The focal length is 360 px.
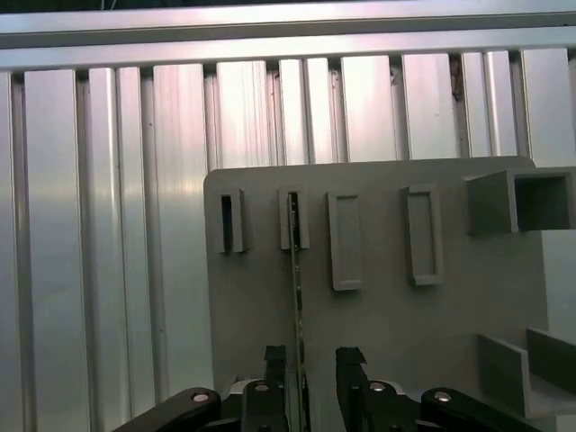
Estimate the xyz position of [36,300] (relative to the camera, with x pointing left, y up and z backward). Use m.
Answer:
(0.152, -0.048, -0.215)

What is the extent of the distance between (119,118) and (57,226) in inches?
3.03

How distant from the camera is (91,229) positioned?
0.220 m

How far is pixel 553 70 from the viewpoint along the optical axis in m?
0.232

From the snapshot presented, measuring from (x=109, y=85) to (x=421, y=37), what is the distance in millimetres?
202

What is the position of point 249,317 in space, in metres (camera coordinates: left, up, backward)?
(0.022, -0.057, -0.212)

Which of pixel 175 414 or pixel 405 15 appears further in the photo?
pixel 405 15

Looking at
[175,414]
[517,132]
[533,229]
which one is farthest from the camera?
[517,132]

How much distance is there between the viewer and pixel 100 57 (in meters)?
0.221

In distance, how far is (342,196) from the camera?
20.6cm

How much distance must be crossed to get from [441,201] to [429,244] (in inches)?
1.17

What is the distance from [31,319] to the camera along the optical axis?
0.215 m

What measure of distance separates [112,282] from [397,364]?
18.1 centimetres

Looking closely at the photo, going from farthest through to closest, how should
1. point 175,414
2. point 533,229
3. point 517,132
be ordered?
point 517,132
point 533,229
point 175,414

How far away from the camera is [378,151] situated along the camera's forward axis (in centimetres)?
22.5

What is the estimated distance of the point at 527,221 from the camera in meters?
0.213

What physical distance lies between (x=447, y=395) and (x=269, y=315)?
0.398 feet

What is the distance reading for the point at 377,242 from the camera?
215 millimetres

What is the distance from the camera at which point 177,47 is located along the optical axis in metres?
0.224

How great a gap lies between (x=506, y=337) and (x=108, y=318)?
0.244m

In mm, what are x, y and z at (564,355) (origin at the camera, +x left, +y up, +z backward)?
(-151, -73, -191)

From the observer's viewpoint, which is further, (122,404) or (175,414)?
(122,404)
